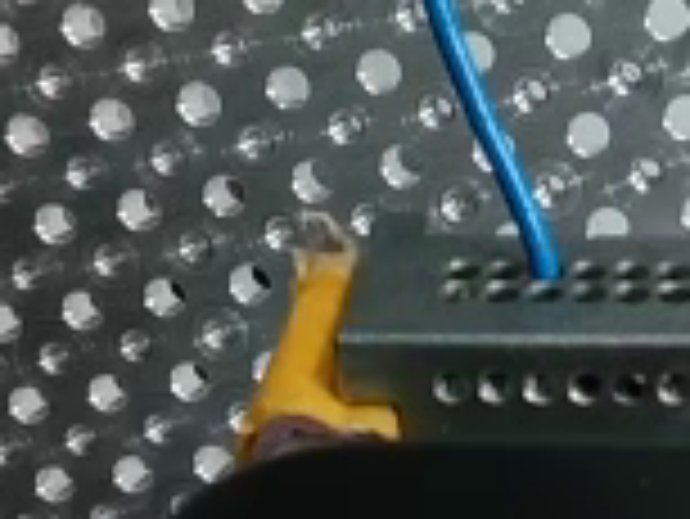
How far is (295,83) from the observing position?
289 mm

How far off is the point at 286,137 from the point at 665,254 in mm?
171

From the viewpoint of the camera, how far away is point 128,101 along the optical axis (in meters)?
0.302

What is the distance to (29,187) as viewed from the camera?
1.032 feet

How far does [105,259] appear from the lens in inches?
12.38

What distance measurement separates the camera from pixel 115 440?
1.074ft

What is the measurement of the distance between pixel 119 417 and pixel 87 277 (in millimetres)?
34

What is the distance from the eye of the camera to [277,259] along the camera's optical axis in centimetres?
30.3

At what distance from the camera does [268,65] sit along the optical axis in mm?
290

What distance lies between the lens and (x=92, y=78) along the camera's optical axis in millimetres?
303

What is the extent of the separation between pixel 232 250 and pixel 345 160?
33 millimetres

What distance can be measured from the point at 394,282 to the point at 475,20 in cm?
15.2

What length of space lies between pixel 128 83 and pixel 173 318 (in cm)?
5.3

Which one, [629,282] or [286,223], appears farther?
[286,223]

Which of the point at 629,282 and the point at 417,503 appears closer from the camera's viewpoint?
the point at 417,503

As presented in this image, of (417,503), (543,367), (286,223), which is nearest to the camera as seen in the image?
(417,503)

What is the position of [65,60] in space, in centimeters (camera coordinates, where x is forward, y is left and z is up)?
(30.3, 5.8, 4.2)

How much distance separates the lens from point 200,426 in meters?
0.320

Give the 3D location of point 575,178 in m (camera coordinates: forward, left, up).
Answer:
(0.278, -0.047, 0.017)

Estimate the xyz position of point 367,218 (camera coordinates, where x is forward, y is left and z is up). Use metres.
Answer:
(0.294, -0.005, 0.009)

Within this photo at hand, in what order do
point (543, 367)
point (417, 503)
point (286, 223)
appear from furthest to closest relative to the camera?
point (286, 223) > point (543, 367) > point (417, 503)
